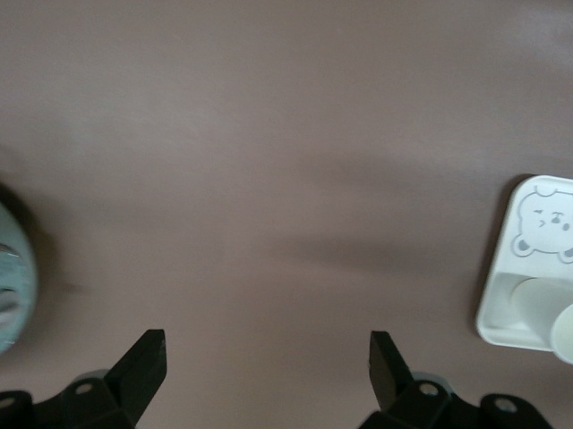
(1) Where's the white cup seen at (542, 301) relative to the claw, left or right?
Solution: Right
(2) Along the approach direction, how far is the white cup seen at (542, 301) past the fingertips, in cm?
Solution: About 22.3 centimetres
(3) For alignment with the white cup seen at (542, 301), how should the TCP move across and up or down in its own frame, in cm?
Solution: Right by 29.7 centimetres; down by 5.2 centimetres
